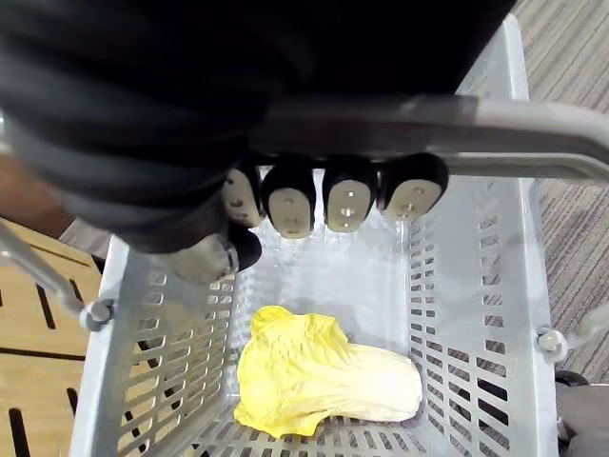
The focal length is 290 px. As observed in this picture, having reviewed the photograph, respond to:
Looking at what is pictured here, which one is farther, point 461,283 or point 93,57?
point 461,283

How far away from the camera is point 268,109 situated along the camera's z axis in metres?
0.065

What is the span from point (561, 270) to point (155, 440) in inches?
26.94

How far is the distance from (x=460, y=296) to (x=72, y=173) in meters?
0.261

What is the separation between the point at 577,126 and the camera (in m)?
0.070

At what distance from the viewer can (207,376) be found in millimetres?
296

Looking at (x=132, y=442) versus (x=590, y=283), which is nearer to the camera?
(x=132, y=442)

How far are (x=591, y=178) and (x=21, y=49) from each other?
13.6 centimetres

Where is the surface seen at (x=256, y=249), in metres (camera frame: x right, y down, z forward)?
(-0.016, 0.004, 0.113)

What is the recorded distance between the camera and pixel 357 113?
6.7 centimetres

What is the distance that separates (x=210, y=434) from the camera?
26.4 cm

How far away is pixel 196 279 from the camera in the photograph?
0.095 m

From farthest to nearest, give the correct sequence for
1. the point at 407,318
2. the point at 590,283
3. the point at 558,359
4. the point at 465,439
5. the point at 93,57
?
1. the point at 590,283
2. the point at 407,318
3. the point at 465,439
4. the point at 558,359
5. the point at 93,57

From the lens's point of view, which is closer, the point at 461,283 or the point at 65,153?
the point at 65,153

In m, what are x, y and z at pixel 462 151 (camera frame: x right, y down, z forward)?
(0.045, -0.024, 0.077)

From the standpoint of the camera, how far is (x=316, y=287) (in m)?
0.365

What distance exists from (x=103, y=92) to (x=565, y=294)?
712 millimetres

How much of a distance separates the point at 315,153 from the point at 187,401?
10.84 inches

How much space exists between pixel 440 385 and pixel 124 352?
10.34 inches

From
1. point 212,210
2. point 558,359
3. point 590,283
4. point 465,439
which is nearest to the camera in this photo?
point 212,210

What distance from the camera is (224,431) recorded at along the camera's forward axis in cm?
27.1

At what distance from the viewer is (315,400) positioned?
0.272 m

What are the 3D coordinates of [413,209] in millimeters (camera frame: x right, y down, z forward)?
(38, -10, 93)
